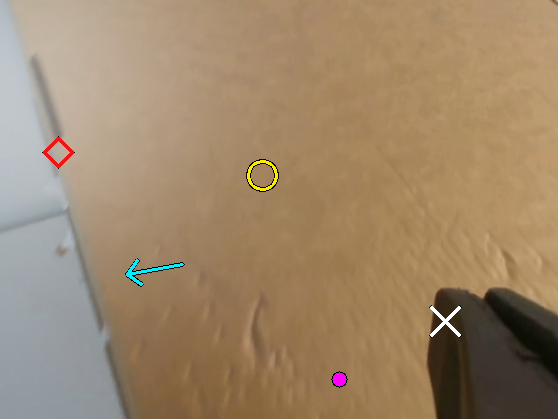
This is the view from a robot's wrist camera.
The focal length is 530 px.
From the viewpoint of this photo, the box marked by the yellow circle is 19.5 cm away.
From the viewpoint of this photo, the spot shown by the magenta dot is 15.1 cm away.
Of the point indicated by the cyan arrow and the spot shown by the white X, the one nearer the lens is the spot shown by the white X.
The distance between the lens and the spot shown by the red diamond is 19.2 cm.
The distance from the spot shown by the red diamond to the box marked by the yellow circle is 7.3 cm.
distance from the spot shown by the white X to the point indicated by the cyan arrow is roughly 9.9 cm
